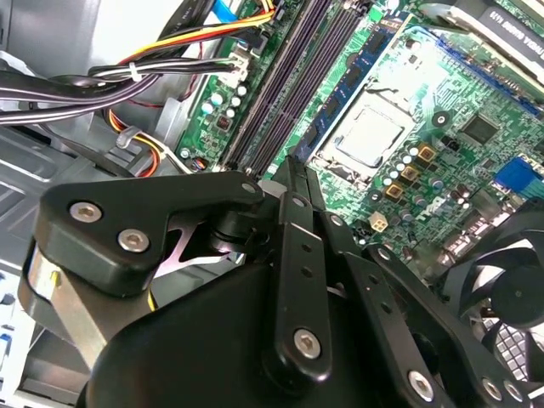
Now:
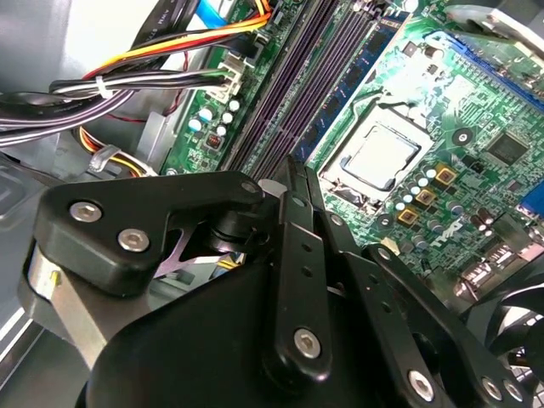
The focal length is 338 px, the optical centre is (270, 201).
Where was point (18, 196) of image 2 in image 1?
[49, 173]
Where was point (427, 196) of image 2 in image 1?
[411, 172]
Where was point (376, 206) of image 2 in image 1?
[367, 182]
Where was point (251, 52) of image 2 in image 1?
[257, 43]
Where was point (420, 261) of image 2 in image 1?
[407, 234]
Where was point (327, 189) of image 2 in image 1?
[323, 166]
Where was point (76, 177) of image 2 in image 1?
[104, 153]
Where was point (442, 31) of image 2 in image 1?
[419, 26]
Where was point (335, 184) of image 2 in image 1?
[330, 161]
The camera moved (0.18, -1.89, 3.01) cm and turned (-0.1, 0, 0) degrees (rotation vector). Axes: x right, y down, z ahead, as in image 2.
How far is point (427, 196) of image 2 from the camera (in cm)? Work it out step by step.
In image 1: (411, 172)
Lens distortion: small
Corrected for the turn = (411, 172) rotated by (0.1, 0, 0) degrees = (411, 171)
Disparity in y = 171 - 196 = -25 px
Pixels from centre = 171 - 201 = -30 px
Depth = (focal length × move down - pixels from centre × move ahead) / disparity = (338 × (-1.89) - (-30) × 3.01) / (-25) = (-638.82 - (-90.3)) / (-25) = -548.52 / (-25) = 21.9 cm
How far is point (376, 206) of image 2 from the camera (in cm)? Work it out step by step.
In image 1: (367, 182)
Lens distortion: small
Corrected for the turn = (367, 182) rotated by (0.1, 0, 0) degrees = (367, 181)
Disparity in y = 181 - 206 = -25 px
Pixels from centre = 181 - 201 = -20 px
Depth = (focal length × move down - pixels from centre × move ahead) / disparity = (338 × (-1.89) - (-20) × 3.01) / (-25) = (-638.82 - (-60.2)) / (-25) = -578.62 / (-25) = 23.1 cm
